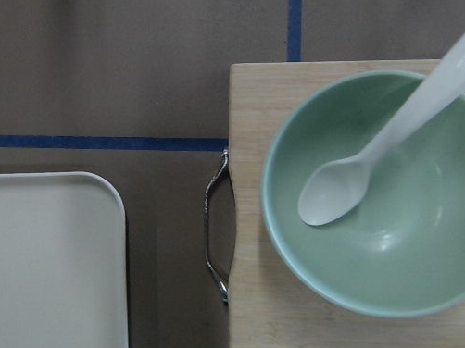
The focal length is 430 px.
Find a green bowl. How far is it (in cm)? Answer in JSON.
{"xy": [416, 249], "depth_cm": 26.9}
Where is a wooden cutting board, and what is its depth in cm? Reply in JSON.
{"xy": [292, 339], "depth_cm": 31.0}
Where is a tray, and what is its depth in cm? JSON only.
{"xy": [16, 280], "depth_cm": 34.7}
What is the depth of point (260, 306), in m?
0.313
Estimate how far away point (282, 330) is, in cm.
31.1
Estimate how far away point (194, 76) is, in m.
0.336
